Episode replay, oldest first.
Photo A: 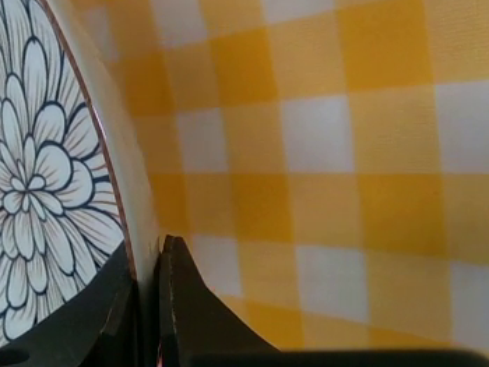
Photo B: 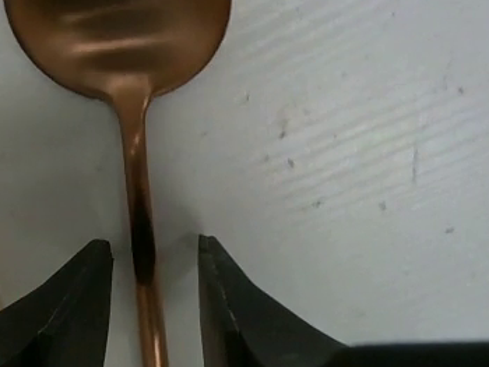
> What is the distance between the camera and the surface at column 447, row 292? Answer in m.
About 0.18m
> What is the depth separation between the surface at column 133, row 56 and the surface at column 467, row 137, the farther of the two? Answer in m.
About 0.03m
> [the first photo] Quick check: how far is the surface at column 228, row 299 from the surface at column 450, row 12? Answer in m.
About 0.13m
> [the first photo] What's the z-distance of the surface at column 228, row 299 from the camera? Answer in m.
About 0.23m
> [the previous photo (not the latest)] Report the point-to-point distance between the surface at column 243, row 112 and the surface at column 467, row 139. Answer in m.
About 0.08m
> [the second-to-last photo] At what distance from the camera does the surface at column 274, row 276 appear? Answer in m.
About 0.21m
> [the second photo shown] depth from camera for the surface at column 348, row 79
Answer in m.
About 0.15m
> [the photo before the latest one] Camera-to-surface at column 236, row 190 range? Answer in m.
About 0.21m
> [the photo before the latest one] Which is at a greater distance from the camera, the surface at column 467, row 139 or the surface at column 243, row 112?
The surface at column 243, row 112
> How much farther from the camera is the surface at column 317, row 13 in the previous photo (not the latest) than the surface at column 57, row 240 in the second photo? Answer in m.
0.03m
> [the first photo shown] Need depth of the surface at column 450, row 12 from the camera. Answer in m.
About 0.15m
